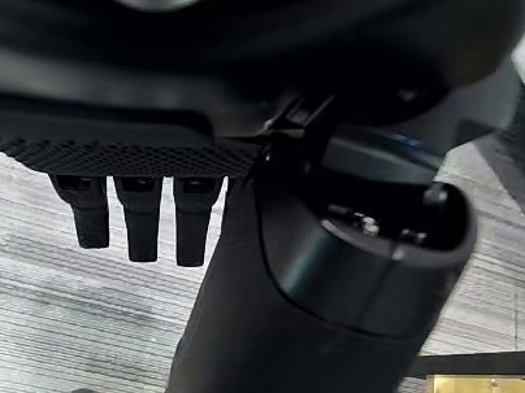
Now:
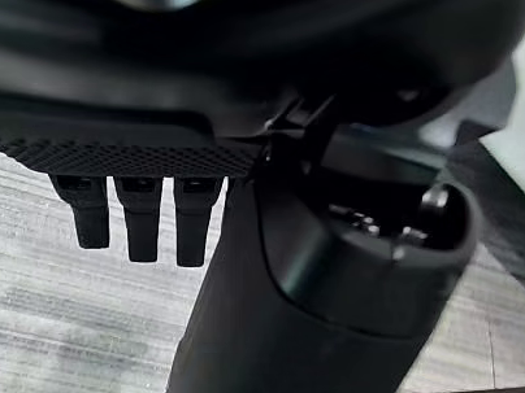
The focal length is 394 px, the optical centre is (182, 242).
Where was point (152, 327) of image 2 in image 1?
[159, 281]
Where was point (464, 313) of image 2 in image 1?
[490, 274]
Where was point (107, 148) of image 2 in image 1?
on the gripper
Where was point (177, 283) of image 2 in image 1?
hidden
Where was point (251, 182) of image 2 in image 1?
on the gripper
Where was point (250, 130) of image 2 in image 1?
on the gripper
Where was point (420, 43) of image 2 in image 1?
on the gripper
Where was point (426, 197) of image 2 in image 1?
on the gripper
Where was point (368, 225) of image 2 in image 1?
on the gripper
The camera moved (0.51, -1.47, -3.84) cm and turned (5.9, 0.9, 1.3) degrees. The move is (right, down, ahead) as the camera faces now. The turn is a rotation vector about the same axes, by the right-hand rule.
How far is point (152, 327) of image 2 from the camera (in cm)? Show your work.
Match in image 1: (159, 281)
Lens distortion: small
With the camera's turn undone = (159, 281) rotated by (-5.9, -0.9, -1.3) degrees = (154, 323)
Parallax in y = 323 - 327 = -4 px, too small to triangulate
Depth ≈ 56.6 cm
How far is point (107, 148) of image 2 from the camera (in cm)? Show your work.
Match in image 1: it moves with the camera, so can't triangulate
Depth ≈ 7.6 cm
